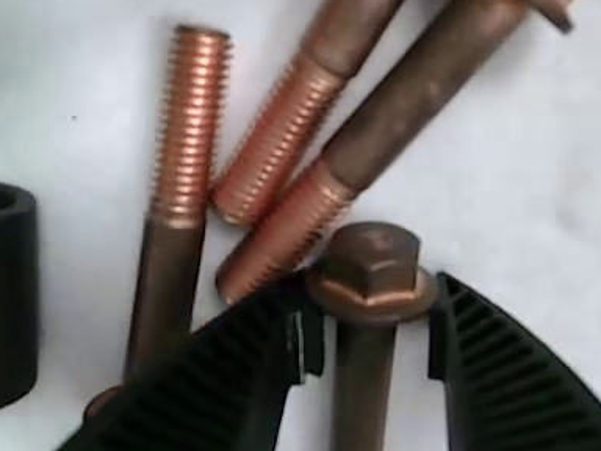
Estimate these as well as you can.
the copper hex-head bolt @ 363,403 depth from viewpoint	0.121 m.
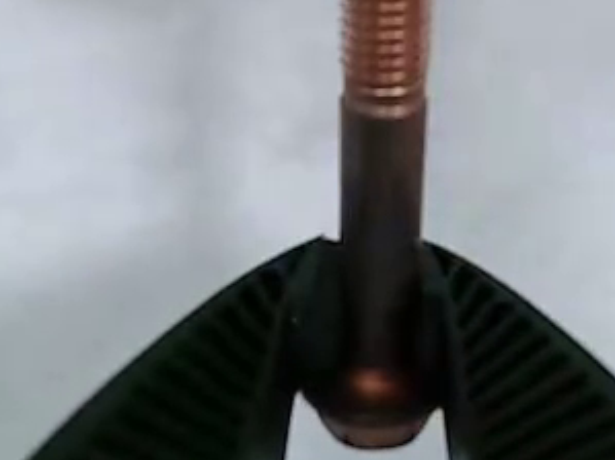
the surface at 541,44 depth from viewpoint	0.156 m.
